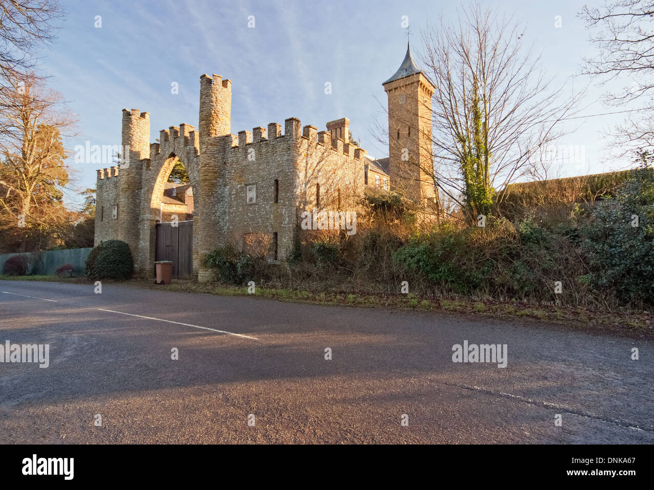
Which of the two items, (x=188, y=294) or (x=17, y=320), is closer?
(x=17, y=320)

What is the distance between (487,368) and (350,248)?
10.3 metres

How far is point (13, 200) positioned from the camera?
106 ft

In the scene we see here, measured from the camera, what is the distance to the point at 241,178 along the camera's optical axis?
63.8 feet

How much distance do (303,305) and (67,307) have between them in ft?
23.7

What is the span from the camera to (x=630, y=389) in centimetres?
413

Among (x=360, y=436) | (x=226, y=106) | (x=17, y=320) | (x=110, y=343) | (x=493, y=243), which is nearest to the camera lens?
(x=360, y=436)

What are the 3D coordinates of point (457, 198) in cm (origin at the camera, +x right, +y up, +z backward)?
(540, 192, -1446)

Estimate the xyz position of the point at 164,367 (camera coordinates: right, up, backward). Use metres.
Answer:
(-2.30, -1.73, -5.00)

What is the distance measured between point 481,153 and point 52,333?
14.5m

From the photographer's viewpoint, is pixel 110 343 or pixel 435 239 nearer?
pixel 110 343

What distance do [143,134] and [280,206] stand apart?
13401mm

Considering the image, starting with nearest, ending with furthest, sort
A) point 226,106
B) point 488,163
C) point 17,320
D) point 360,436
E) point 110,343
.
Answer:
point 360,436 → point 110,343 → point 17,320 → point 488,163 → point 226,106

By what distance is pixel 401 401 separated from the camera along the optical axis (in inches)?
149

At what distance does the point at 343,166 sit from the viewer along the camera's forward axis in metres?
21.7

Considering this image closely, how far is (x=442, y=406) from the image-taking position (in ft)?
11.9

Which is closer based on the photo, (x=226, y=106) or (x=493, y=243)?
(x=493, y=243)

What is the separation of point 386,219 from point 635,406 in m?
12.0

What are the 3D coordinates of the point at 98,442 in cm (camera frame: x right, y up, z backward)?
(-197, -170, -304)

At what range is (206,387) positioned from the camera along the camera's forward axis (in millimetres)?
4215

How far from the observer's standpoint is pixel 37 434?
3240mm

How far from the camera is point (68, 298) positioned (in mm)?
13007
